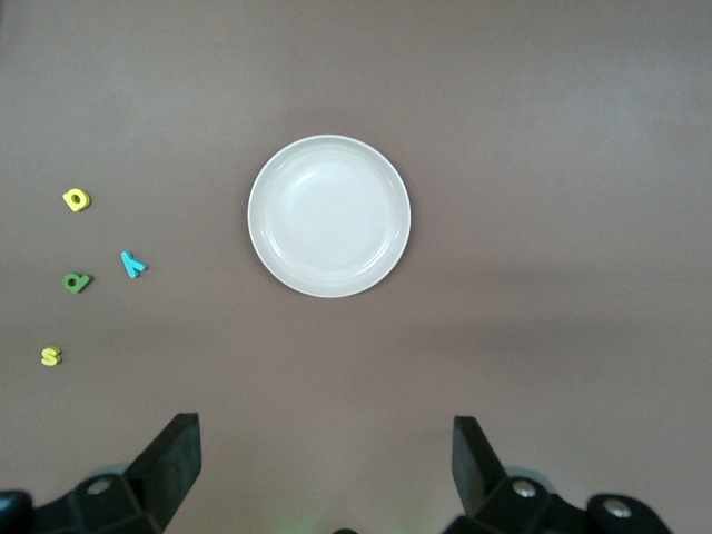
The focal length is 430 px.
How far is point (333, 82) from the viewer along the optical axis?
513 mm

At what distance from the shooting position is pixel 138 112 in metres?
0.517

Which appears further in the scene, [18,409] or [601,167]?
[18,409]

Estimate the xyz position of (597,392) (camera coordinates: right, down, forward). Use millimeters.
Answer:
(340, 176, 608)

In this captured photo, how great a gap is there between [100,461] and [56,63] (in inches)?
21.12

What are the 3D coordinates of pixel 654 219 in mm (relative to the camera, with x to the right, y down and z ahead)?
(385, -64, 555)

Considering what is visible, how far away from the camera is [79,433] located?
2.006ft

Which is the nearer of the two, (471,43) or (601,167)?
(471,43)

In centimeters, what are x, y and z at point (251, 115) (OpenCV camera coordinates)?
(-12.9, -18.6, 51.9)

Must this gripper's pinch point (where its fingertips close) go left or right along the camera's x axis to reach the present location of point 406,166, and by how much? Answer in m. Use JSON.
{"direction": "right", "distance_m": 0.070}

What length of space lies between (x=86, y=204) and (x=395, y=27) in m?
0.435

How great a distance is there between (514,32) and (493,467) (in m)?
0.532

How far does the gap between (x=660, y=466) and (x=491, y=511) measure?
0.722 metres

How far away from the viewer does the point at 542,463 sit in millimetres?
632

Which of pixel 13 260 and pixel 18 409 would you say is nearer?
pixel 13 260

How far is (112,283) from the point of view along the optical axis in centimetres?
56.3

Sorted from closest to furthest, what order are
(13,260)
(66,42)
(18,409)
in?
(66,42), (13,260), (18,409)

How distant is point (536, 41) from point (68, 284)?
25.91 inches

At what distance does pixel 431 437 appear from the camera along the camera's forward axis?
620 millimetres

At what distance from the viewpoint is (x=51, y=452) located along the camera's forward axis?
618 mm

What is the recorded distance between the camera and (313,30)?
49.9cm

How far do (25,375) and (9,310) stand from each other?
0.094 m

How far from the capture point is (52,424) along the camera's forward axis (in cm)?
60.8

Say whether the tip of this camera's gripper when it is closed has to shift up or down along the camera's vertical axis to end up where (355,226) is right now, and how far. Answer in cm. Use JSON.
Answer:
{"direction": "up", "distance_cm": 11.3}

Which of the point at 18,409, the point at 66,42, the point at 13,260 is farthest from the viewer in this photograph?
the point at 18,409

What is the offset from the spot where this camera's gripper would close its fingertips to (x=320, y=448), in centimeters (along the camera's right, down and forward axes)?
(-4.4, 20.1, 45.8)

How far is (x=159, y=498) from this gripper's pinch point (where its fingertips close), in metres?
0.063
